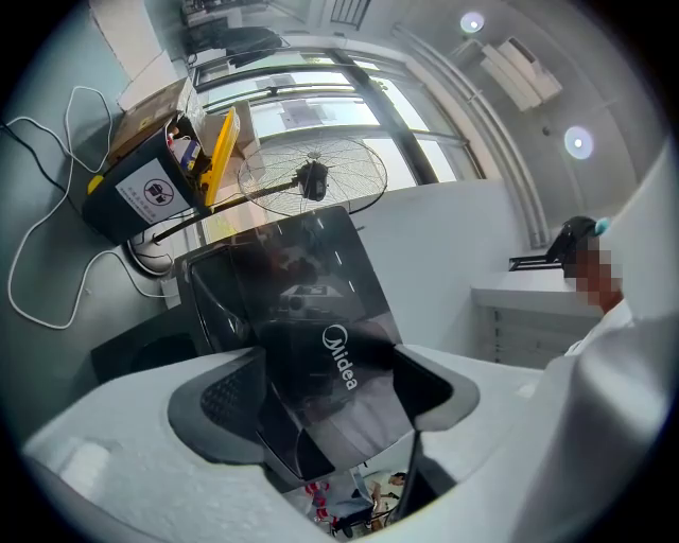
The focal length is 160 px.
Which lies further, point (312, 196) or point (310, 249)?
point (312, 196)

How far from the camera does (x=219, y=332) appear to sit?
0.100m

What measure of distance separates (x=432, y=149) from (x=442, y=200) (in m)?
1.511

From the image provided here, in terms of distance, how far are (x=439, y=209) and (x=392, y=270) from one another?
0.876 m

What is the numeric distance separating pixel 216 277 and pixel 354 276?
106 millimetres

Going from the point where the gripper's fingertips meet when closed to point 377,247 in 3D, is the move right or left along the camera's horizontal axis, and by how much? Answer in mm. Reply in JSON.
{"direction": "right", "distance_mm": 295}

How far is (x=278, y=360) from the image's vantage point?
101 millimetres

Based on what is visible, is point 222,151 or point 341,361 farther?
point 222,151

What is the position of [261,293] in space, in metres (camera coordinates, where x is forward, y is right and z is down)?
(0.108, -0.054, 0.018)

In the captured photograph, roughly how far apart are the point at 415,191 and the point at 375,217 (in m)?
0.560

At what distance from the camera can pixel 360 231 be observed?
1.154 m

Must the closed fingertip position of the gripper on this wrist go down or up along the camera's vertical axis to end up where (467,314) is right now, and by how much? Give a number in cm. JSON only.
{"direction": "down", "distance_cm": 45.4}

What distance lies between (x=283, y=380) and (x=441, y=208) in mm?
1841

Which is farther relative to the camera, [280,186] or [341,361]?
[280,186]

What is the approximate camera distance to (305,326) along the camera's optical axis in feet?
0.352

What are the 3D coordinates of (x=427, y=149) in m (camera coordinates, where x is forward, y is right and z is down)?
(2.011, 1.440, -1.917)

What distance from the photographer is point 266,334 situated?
10.3cm

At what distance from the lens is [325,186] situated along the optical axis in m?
0.855

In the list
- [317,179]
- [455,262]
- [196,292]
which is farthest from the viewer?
[455,262]

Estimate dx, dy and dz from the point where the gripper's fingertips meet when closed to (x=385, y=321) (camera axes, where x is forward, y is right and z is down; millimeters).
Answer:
(5, 29, -13)

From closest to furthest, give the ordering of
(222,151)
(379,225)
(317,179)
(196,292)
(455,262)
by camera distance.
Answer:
(196,292)
(222,151)
(317,179)
(379,225)
(455,262)

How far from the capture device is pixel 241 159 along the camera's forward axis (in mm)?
871

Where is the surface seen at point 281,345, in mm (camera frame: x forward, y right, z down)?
(103, -39, 54)

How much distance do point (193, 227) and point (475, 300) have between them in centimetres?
289.1

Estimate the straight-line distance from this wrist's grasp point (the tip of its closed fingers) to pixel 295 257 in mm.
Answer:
73

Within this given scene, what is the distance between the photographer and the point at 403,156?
1.811 meters

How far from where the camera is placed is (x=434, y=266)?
132.2 centimetres
